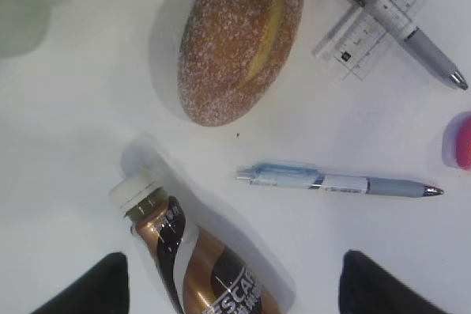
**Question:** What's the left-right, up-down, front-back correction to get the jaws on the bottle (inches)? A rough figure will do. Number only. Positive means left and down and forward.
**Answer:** (0, 3, 4)

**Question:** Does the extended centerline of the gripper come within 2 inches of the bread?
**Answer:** No.

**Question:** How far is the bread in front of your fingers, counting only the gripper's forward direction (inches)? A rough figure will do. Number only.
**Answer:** 5

